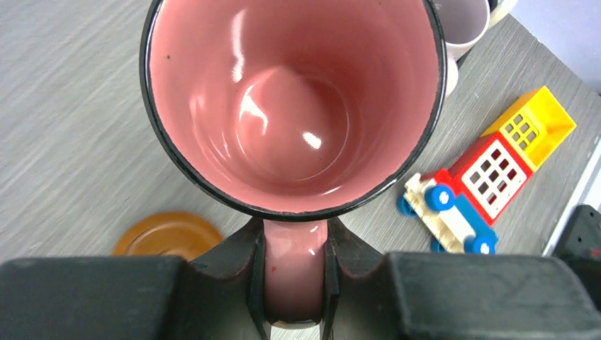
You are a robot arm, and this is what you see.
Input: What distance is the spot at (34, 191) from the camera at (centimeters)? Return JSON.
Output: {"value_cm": 28}
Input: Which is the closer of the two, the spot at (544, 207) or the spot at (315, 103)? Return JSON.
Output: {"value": "spot at (315, 103)"}
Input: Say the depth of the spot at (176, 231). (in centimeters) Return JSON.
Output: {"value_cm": 29}
